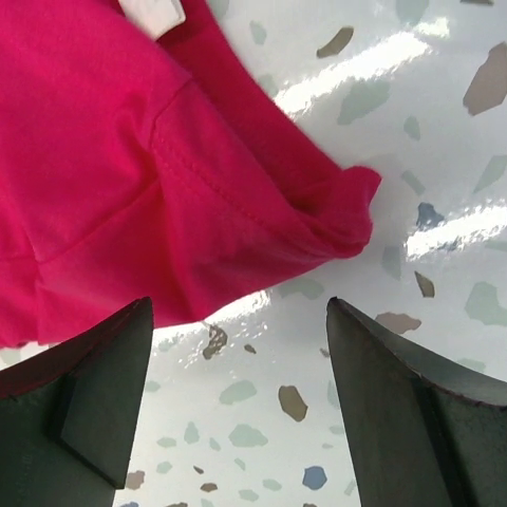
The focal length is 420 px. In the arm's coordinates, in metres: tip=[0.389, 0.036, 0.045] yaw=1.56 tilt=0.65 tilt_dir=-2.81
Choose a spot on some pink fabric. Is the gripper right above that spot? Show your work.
Pink fabric: pixel (90, 166)
Where the gripper would land: (252, 290)
Offset right in the picture ≈ -0.066 m
Offset up in the picture ≈ 0.049 m
Picture right, in the arm's axes = (cos(yaw), sin(yaw)) = (cos(1.56), sin(1.56)) = (0.011, 1.000)
Picture up, in the arm's axes = (-sin(yaw), cos(yaw)) = (-1.000, 0.011)
Move = offset right × picture right + offset up × picture up = -0.066 × (0.011, 1.000) + 0.049 × (-1.000, 0.011) = (-0.050, -0.065) m
New position = tip + move = (0.389, 0.036) + (-0.050, -0.065) = (0.339, -0.029) m
Distance to move = √((-0.050)² + (-0.065)²) = 0.082 m
Lined up (within 0.02 m)? 0.082 ≥ 0.02, so no
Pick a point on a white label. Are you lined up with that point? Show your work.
White label: pixel (155, 16)
Where the gripper would land: (252, 290)
Offset right in the picture ≈ -0.033 m
Offset up in the picture ≈ 0.102 m
Picture right, in the arm's axes = (cos(yaw), sin(yaw)) = (cos(1.56), sin(1.56)) = (0.011, 1.000)
Picture up, in the arm's axes = (-sin(yaw), cos(yaw)) = (-1.000, 0.011)
Move = offset right × picture right + offset up × picture up = -0.033 × (0.011, 1.000) + 0.102 × (-1.000, 0.011) = (-0.102, -0.032) m
New position = tip + move = (0.389, 0.036) + (-0.102, -0.032) = (0.287, 0.004) m
Distance to move = √((-0.102)² + (-0.032)²) = 0.107 m
Lined up (within 0.02 m)? 0.107 ≥ 0.02, so no
